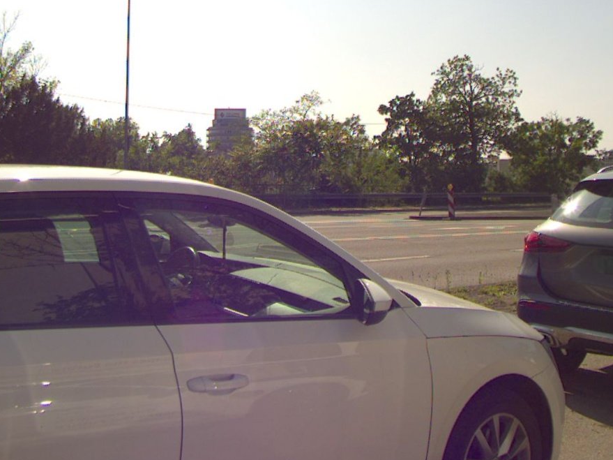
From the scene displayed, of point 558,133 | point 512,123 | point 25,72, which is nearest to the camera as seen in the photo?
point 25,72

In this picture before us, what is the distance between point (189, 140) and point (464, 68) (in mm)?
26380

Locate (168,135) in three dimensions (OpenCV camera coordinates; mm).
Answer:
(-6752, -4408, 32729)

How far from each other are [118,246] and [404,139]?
147 ft

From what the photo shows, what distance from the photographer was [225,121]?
1787 inches

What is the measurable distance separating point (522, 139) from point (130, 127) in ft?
103

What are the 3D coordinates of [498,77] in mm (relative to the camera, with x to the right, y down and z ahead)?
(13606, -10667, 51590)

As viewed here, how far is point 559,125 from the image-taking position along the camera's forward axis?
5868cm

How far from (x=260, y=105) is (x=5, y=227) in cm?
4416

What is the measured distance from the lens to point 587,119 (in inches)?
2475

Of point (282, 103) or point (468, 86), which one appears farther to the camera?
point (468, 86)

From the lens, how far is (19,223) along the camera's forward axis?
204cm

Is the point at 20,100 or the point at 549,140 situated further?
the point at 549,140

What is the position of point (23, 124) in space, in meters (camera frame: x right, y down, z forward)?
(-12.75, -4.52, 29.24)

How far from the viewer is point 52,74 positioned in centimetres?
3127

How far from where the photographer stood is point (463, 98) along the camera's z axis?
51.9 meters

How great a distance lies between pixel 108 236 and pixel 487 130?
166 ft

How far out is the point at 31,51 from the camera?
31.8 m

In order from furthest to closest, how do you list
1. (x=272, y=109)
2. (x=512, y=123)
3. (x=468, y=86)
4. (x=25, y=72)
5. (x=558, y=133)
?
(x=558, y=133) → (x=512, y=123) → (x=468, y=86) → (x=272, y=109) → (x=25, y=72)

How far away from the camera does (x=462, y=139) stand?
173 ft

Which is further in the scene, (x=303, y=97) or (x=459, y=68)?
(x=459, y=68)

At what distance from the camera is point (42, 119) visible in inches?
1182

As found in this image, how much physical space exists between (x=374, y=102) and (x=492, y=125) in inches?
363
